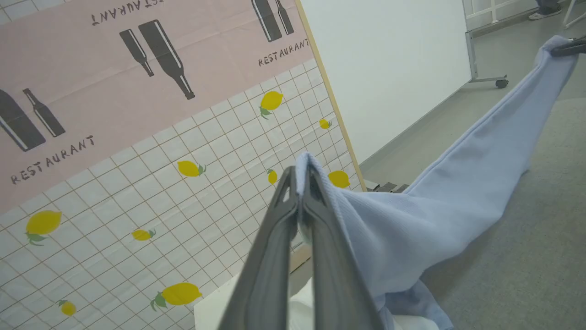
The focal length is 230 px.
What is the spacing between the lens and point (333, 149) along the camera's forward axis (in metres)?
0.757

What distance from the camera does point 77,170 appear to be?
459 mm

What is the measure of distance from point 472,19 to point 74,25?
3441mm

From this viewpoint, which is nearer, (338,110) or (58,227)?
(58,227)

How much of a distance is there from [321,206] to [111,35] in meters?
0.601

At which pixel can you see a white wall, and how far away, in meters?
(389,68), 1.028 meters

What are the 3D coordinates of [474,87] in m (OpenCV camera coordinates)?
(1.172, -0.447, 1.395)

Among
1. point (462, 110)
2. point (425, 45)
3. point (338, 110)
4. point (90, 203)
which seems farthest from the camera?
point (462, 110)

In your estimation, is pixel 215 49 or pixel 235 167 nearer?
pixel 215 49

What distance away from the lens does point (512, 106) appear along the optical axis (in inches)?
9.37

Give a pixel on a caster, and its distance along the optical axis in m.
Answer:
(502,83), 1.230 m

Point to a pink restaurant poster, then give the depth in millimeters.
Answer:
(114,83), 464 millimeters

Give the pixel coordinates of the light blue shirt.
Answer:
(458,193)

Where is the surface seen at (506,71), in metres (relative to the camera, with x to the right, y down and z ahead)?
(1.383, -0.549, 1.374)

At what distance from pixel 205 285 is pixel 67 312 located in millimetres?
320

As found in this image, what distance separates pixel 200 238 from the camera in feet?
1.993

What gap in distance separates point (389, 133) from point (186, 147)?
93.2 cm

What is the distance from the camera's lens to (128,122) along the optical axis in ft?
1.599

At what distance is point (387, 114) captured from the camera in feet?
3.529

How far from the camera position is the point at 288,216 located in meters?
0.076

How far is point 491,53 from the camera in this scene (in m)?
1.748
